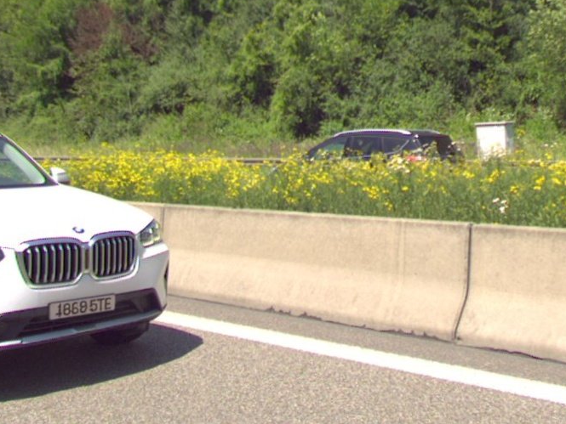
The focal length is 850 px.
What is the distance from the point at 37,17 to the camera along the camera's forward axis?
6374 cm

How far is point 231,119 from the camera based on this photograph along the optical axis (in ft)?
157

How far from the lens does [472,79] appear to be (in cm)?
3775

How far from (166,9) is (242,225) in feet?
199

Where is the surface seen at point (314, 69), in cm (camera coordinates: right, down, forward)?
(158, -695, 4188)

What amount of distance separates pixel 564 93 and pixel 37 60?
145 feet

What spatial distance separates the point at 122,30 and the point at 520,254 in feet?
183

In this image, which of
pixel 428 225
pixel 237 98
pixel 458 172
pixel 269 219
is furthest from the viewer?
pixel 237 98

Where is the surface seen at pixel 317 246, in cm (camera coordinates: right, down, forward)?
(29, 28, 719)

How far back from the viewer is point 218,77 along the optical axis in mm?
51940

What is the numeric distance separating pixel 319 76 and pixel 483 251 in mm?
36447

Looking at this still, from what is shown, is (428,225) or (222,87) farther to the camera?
(222,87)

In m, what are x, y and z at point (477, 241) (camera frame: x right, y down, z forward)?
(1.41, 0.21, 6.14)

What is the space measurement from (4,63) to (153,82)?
720 inches

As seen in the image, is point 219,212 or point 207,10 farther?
point 207,10

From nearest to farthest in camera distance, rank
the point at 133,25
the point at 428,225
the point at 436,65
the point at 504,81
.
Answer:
the point at 428,225 < the point at 504,81 < the point at 436,65 < the point at 133,25

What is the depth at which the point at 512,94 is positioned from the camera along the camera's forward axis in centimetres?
3521

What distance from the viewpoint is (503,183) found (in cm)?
642

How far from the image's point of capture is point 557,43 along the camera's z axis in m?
30.5

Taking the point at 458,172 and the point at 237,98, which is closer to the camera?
the point at 458,172

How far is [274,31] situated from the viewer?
50.8 meters

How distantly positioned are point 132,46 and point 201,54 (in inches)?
202

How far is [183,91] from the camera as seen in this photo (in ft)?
174
